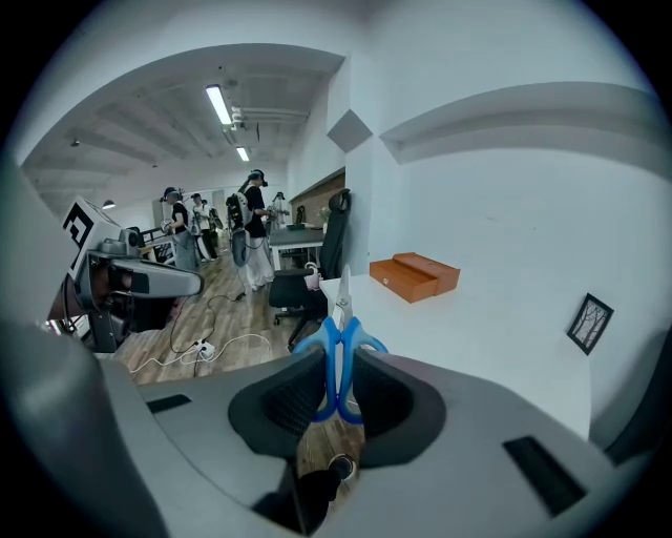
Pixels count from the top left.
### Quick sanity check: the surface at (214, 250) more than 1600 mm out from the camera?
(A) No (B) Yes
(B)

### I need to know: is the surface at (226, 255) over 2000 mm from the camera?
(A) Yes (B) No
(A)

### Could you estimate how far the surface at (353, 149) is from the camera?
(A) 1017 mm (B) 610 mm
(A)

